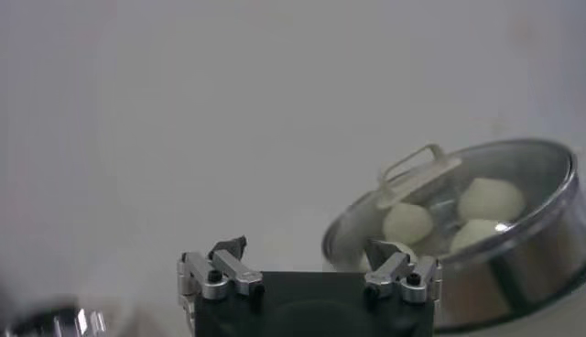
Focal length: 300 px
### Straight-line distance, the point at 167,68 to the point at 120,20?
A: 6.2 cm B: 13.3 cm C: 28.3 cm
B

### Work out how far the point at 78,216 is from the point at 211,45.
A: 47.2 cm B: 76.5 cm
A

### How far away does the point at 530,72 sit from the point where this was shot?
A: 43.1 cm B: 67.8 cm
B

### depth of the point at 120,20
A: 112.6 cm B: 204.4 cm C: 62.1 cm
C

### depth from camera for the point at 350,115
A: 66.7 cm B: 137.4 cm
A

